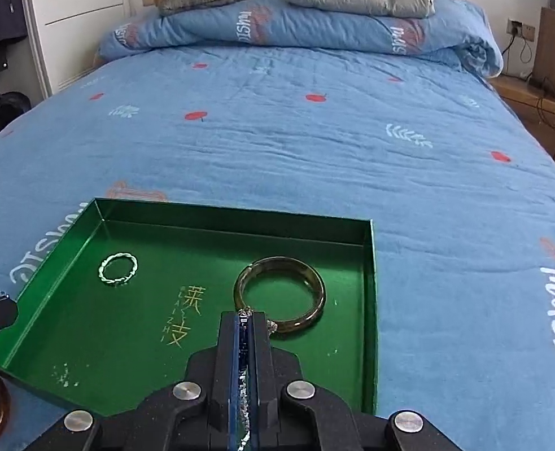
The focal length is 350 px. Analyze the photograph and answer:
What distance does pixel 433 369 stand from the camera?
23.8 centimetres

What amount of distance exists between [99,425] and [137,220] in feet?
1.072

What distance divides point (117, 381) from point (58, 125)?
2.202ft

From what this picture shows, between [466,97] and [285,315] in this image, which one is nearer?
[285,315]

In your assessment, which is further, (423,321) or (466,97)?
(466,97)

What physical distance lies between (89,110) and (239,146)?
44.6cm

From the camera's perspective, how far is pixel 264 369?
86 millimetres

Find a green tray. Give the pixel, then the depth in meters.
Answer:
(370, 297), 0.270 meters

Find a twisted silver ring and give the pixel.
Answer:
(117, 267)

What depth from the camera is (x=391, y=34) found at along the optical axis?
3.372ft

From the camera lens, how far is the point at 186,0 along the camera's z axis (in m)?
1.107

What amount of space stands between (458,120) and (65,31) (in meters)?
1.621

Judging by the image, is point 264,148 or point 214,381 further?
point 264,148

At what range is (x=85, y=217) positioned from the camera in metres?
0.341

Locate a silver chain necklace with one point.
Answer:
(241,438)

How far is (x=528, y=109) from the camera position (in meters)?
1.132

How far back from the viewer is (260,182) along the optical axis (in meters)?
0.438

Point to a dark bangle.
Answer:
(280, 294)

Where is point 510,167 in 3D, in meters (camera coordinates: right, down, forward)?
(0.405, -0.099, 0.499)

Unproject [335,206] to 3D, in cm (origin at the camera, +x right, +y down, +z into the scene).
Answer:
(6.7, -2.2, 40.0)

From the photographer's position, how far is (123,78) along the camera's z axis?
0.925 m
